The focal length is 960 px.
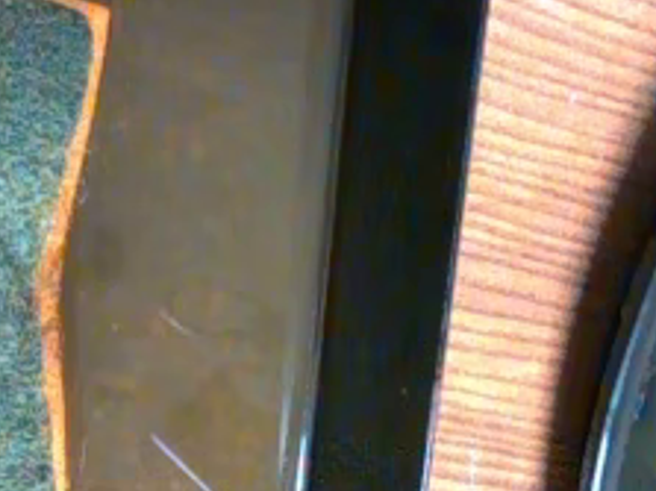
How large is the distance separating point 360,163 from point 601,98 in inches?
2.49

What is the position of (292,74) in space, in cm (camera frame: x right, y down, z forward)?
(-0.7, -3.2, 18.4)

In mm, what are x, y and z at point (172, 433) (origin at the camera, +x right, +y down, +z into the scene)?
(-31, 38, 188)

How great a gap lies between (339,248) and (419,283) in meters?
0.024

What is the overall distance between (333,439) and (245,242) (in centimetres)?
4.4

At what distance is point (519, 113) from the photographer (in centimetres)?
20.9

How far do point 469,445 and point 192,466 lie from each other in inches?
2.63

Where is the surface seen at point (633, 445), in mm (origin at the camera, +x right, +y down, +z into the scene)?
(71, 47, 230)

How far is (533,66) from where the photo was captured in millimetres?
208

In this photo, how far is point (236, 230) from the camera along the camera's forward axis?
185mm

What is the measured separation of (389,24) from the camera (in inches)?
7.01

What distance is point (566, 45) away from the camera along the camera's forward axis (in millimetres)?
210

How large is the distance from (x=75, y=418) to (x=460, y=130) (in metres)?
0.089

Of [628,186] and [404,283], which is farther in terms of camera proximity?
[628,186]

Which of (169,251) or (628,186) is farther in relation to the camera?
(628,186)

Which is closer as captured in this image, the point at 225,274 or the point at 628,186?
the point at 225,274

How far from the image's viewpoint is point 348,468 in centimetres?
19.0

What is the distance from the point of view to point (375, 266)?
0.183 meters

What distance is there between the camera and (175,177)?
178 mm

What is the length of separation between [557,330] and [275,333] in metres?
0.070

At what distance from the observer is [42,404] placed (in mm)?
151
